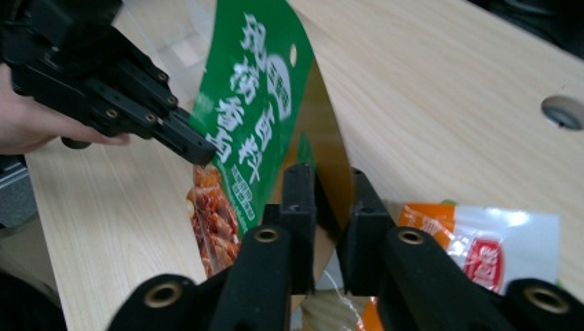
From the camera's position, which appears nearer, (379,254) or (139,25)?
(379,254)

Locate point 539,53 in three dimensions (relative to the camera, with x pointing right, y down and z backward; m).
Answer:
(0.306, -0.139, -0.367)

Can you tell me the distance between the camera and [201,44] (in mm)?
427

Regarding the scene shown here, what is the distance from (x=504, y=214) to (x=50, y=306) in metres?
0.457

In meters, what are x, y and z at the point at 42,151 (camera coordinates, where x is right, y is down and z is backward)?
(-0.297, -0.017, -0.353)

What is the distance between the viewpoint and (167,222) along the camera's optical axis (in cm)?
29.4

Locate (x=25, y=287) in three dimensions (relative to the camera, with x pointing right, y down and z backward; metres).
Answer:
(-0.306, 0.140, -0.343)

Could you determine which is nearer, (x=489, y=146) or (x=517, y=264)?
(x=517, y=264)

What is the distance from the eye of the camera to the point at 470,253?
205 mm

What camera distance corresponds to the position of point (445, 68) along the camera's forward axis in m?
0.369

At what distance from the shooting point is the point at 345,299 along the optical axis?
20.4cm

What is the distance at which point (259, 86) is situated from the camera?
151mm

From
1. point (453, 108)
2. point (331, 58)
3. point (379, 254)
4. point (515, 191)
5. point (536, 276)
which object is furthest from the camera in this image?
point (331, 58)

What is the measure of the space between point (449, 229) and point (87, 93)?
0.260m

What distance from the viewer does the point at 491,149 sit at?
30.5 cm

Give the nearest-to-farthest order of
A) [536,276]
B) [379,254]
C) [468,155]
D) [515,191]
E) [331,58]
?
[379,254]
[536,276]
[515,191]
[468,155]
[331,58]

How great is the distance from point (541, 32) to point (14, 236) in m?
1.966

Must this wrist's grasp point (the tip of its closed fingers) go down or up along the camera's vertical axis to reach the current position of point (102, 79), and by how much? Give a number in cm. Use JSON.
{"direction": "up", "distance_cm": 6.6}

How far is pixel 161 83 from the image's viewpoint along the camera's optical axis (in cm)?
22.7

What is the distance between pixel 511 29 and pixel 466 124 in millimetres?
184

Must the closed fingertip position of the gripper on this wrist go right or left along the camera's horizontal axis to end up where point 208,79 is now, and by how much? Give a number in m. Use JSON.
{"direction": "left", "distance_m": 0.062}

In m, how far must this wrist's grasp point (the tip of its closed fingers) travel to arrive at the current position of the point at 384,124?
0.245

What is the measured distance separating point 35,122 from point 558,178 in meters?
0.445

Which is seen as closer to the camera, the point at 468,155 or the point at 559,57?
the point at 468,155

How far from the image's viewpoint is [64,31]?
0.554 ft

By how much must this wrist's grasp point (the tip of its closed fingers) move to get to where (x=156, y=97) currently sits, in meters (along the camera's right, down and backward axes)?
(-0.108, -0.056, -0.106)

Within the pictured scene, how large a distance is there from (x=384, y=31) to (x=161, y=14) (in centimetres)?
30.5
